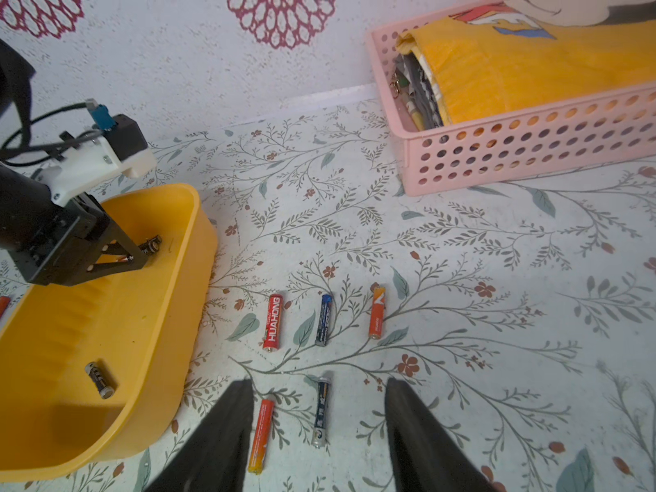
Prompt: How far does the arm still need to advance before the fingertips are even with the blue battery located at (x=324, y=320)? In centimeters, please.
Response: 12.6 centimeters.

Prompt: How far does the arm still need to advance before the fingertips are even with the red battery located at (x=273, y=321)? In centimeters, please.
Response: 13.0 centimeters.

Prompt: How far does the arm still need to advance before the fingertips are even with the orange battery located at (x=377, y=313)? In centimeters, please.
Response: 12.3 centimeters.

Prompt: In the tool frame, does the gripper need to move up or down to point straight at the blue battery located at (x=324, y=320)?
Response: Down.

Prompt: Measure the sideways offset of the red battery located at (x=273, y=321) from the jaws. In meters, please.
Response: 0.042 meters left.

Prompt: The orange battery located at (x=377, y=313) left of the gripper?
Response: No.

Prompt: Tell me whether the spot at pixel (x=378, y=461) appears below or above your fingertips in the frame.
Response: Below.

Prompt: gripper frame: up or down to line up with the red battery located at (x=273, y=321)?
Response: Down.

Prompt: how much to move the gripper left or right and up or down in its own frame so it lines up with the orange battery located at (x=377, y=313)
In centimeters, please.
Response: 5.0 centimeters right and 6.9 centimeters down.

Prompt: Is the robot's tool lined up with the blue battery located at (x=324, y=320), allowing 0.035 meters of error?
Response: No.

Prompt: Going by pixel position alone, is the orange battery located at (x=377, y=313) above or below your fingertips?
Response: Above.

